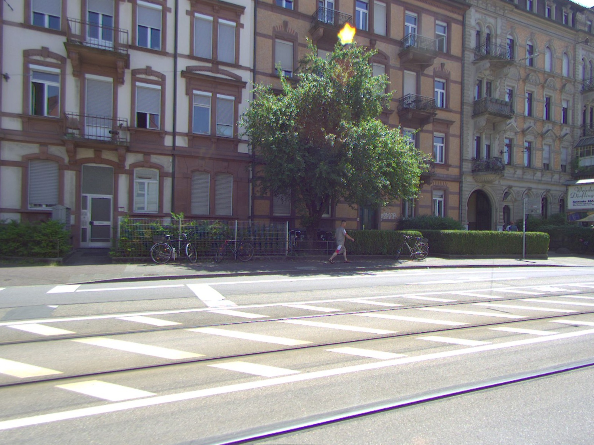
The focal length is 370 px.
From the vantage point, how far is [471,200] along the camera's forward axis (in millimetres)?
28828

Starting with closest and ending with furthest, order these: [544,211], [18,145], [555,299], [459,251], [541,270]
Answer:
[555,299] < [541,270] < [18,145] < [459,251] < [544,211]

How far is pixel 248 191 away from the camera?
18.9 m

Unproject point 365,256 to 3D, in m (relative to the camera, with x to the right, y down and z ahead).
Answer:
(2.96, 1.42, 15.93)

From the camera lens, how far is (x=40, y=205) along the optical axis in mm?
15182

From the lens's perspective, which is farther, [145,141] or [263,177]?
[145,141]

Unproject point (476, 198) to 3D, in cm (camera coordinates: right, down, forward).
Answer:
(1363, -172, 2818)

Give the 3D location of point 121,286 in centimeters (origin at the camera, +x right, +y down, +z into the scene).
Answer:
(-421, 147, 864)

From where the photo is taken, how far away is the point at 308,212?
16.5 meters

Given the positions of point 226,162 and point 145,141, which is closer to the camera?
point 145,141

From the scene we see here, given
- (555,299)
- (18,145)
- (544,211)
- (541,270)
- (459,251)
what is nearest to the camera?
(555,299)

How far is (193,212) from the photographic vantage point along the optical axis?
17.7 metres

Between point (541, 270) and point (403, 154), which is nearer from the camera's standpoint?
point (541, 270)

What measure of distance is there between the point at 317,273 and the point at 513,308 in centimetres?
559

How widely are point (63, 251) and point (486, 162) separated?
26508 millimetres

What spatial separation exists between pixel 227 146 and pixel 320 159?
20.7ft

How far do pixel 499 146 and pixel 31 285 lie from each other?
2875cm

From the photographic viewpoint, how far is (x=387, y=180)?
15.2 meters

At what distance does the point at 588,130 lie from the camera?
31.8m

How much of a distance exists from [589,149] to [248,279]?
34994 millimetres

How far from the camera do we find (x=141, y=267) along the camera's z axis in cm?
1126

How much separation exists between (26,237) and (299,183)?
9.91 meters

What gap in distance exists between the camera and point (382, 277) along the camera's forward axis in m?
10.3
